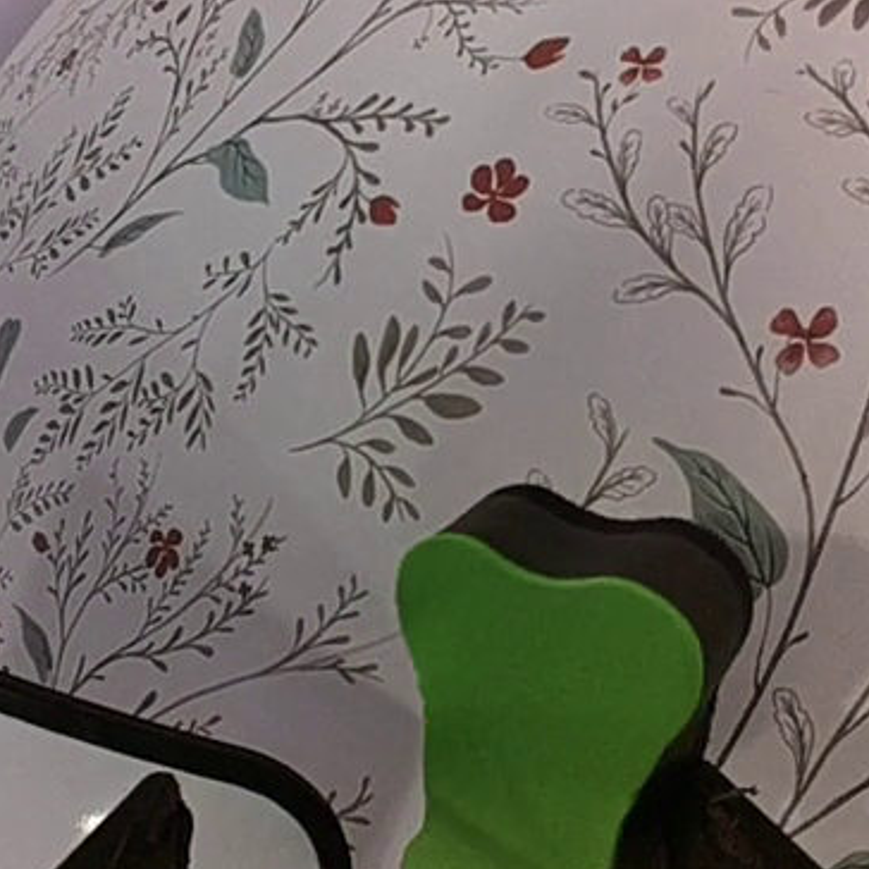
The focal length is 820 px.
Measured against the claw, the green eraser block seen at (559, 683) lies right.
